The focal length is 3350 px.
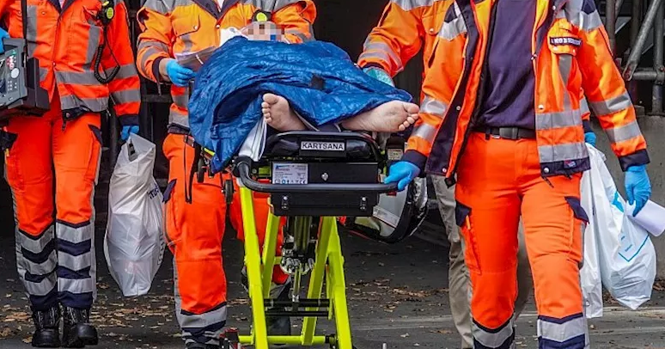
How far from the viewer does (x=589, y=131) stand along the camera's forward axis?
1242cm

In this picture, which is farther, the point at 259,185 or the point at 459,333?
the point at 459,333

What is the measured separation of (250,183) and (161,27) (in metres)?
3.41

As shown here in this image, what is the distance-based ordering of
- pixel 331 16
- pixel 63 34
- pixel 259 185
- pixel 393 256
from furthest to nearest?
pixel 331 16, pixel 393 256, pixel 63 34, pixel 259 185

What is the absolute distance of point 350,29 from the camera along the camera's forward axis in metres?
33.6

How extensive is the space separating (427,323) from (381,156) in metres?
6.07

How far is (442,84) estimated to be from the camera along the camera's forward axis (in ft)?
37.2

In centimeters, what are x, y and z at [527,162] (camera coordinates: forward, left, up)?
(1102, -64, 4)

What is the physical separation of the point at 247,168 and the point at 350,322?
6.02 metres

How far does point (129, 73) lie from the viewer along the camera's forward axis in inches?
586

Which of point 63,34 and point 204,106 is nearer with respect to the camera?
point 204,106

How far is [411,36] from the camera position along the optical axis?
13253 mm

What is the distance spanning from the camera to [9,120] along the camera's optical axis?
47.7ft

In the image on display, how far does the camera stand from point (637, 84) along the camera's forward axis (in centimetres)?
2350

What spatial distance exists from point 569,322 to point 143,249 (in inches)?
167

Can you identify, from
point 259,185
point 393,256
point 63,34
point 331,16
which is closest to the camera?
point 259,185

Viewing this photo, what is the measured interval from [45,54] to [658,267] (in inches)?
217

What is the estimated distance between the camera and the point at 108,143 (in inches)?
943

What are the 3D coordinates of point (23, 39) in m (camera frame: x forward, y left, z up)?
(14.25, 1.31, 0.57)

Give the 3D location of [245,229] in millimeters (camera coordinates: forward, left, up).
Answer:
(11440, 298, -189)

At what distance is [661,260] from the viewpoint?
1890cm

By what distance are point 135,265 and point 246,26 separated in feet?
5.66
